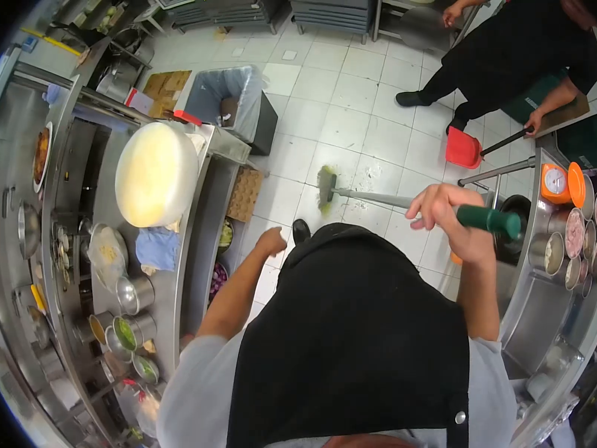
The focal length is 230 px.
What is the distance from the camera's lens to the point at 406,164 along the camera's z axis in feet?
4.656

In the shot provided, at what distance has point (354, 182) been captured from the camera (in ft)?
4.863

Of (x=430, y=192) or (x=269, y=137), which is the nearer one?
(x=430, y=192)

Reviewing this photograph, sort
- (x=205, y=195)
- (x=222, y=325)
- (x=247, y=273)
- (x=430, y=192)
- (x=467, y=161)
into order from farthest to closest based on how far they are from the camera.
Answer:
1. (x=467, y=161)
2. (x=205, y=195)
3. (x=247, y=273)
4. (x=222, y=325)
5. (x=430, y=192)

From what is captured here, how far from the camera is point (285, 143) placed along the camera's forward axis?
1.566m

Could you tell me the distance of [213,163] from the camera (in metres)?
1.051

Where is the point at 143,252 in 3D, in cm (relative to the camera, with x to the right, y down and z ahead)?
(-58.7, 10.5, 72.1)

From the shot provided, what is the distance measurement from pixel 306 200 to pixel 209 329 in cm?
119.4

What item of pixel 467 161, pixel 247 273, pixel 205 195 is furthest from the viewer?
pixel 467 161

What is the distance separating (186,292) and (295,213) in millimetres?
859

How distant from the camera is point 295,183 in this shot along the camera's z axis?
1.543m

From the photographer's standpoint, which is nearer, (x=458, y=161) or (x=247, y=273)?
(x=247, y=273)

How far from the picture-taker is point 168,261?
74.1 centimetres

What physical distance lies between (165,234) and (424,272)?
1.565 meters

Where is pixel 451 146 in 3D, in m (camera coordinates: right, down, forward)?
(0.989, -0.515, 1.197)

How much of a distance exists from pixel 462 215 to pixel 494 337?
28.2 centimetres

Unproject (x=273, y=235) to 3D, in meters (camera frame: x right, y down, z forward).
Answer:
(-0.075, 0.035, 0.689)

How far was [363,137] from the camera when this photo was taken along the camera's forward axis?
1455 millimetres

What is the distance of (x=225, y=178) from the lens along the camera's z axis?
1077 mm

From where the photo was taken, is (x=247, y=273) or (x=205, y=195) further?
(x=205, y=195)

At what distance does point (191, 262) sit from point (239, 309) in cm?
71.8

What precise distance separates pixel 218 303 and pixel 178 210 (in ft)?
1.374

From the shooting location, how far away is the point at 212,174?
105.0cm
